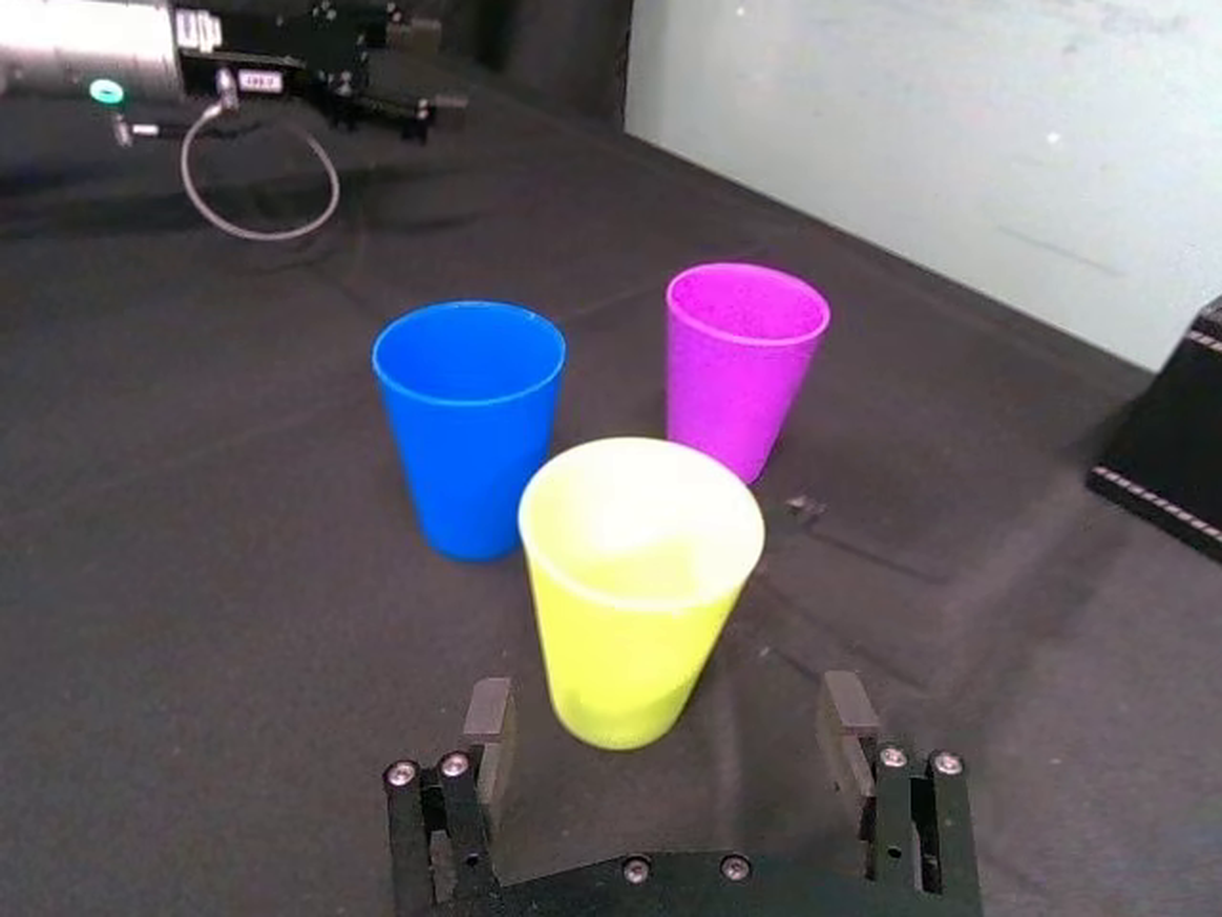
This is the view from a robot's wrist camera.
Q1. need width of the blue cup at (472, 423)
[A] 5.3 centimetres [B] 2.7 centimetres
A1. A

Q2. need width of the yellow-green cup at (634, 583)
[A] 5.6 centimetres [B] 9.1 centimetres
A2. A

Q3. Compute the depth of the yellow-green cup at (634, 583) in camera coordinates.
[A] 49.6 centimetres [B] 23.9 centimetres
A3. B

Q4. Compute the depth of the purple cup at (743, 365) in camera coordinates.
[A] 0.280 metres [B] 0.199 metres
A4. A

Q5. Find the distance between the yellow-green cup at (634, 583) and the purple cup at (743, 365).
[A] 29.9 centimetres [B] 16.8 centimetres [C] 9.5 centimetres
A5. C

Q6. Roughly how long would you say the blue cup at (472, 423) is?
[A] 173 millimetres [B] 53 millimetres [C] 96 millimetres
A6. C

